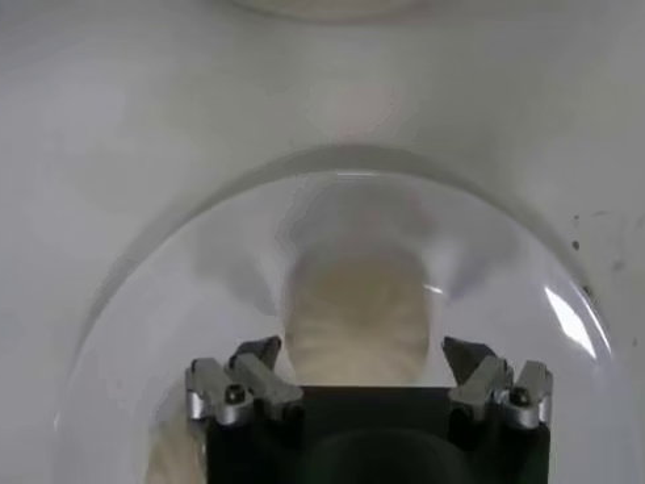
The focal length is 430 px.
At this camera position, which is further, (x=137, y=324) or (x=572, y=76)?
(x=572, y=76)

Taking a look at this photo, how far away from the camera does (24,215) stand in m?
0.253

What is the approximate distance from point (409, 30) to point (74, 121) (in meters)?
0.210

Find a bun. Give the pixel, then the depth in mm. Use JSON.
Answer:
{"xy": [355, 320], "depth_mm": 247}

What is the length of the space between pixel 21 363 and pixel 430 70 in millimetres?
295

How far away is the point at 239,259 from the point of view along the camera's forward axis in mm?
233

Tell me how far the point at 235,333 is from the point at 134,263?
72mm

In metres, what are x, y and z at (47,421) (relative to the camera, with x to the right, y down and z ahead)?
(-0.153, 0.100, 0.244)

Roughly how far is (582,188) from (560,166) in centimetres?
2.0

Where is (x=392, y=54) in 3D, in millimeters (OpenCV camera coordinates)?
(44, -117, 268)

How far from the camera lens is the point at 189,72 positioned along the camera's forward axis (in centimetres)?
26.2

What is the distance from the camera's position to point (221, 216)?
0.227 meters

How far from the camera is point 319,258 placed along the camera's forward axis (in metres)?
0.240

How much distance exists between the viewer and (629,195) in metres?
0.267

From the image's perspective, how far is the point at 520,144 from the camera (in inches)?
10.50

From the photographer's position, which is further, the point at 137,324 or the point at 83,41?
the point at 83,41

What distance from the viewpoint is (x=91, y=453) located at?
23.7cm
